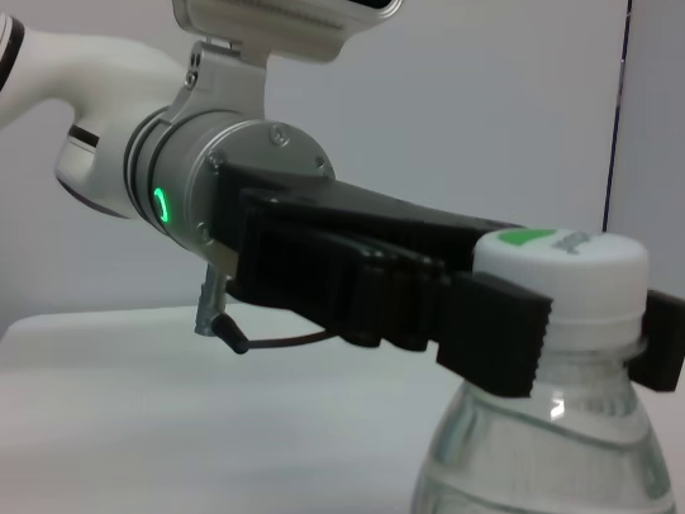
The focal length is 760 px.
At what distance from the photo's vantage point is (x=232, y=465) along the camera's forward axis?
0.504m

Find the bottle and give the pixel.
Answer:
(551,472)

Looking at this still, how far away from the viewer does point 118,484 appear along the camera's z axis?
0.482m

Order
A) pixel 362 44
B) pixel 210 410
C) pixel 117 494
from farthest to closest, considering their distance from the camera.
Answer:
pixel 362 44
pixel 210 410
pixel 117 494

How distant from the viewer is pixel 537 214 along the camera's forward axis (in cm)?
81.7

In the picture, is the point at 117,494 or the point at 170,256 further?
the point at 170,256

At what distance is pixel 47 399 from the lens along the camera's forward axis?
586mm

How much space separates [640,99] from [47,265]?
1.891 feet

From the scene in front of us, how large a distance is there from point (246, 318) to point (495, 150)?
11.94 inches

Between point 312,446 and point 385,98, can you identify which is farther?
point 385,98

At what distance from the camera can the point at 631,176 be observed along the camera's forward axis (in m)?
0.759

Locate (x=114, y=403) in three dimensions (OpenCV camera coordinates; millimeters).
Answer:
(-174, 112, 584)

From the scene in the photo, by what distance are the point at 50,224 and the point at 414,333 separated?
0.589 m

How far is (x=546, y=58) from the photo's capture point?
2.514 feet

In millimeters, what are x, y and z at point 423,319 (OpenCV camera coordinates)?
(20, 15, 188)

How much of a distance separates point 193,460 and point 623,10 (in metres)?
0.592

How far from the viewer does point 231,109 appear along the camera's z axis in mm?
303

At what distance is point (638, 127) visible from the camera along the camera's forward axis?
2.435 feet
